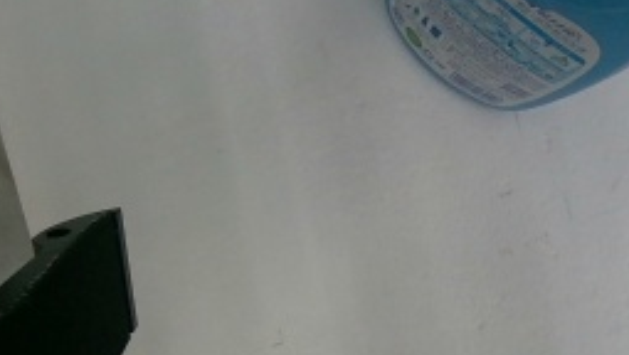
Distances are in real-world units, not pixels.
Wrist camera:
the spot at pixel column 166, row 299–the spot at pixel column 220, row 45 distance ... 12.3 centimeters.
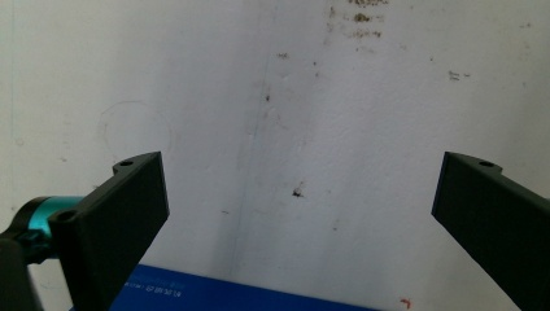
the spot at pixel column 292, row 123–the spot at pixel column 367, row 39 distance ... 8.0 centimeters.
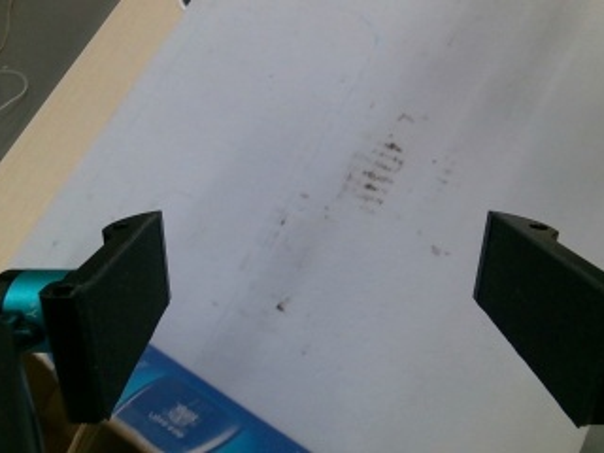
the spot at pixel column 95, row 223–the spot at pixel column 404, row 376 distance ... 31.0 centimeters.
